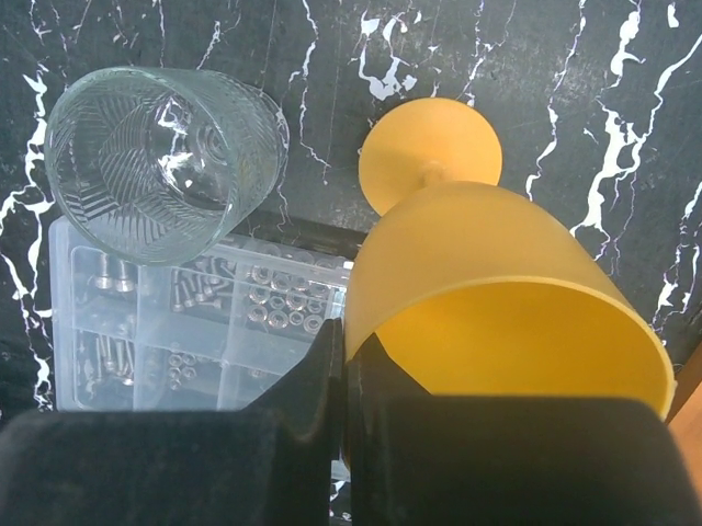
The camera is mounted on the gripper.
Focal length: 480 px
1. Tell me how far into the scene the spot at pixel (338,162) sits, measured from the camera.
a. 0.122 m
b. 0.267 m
b
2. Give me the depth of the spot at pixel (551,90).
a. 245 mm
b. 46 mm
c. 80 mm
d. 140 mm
a
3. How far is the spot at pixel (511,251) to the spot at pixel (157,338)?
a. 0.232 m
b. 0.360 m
a
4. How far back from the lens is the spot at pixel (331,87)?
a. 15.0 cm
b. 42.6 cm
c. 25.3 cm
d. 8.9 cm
c
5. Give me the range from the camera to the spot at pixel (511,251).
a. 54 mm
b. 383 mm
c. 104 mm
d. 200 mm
c
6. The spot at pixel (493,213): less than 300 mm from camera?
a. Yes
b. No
a
